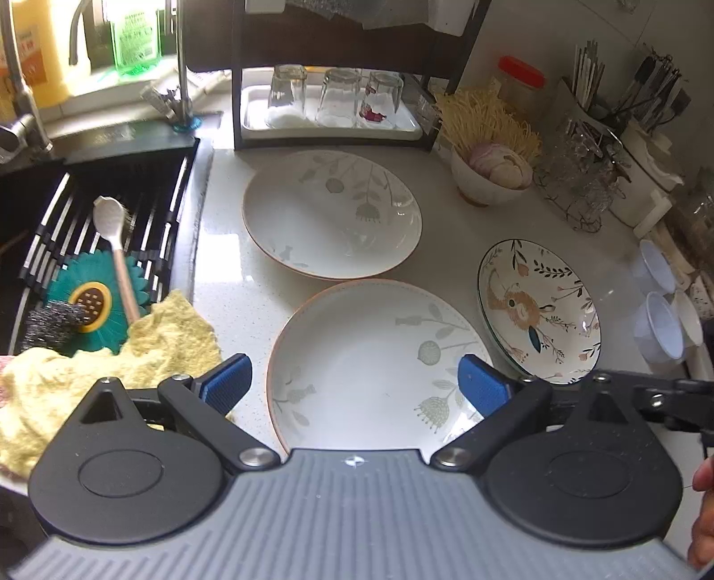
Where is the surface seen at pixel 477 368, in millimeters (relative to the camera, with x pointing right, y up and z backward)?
(47, -35, -120)

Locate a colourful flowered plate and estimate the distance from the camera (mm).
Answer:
(537, 310), 344 mm

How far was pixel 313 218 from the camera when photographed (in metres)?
0.36

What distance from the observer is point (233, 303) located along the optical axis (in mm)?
288

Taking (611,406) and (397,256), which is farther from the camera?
(397,256)

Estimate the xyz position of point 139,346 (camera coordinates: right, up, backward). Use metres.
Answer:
(-0.206, -0.064, -0.266)

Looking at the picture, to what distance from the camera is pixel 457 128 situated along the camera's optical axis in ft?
1.25

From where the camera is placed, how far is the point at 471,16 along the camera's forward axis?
306 mm

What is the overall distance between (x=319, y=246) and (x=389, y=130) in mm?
231

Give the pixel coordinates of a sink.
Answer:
(66, 213)

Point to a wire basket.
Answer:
(579, 169)

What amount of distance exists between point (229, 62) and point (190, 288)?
304 mm

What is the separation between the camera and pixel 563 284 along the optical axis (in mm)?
368

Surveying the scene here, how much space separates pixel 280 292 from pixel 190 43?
0.35 m

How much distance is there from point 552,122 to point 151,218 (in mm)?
744

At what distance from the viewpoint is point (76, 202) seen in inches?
14.75

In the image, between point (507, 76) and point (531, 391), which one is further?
point (507, 76)

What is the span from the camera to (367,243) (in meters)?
0.35

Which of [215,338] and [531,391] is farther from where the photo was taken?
[215,338]

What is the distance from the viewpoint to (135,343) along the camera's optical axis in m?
0.27
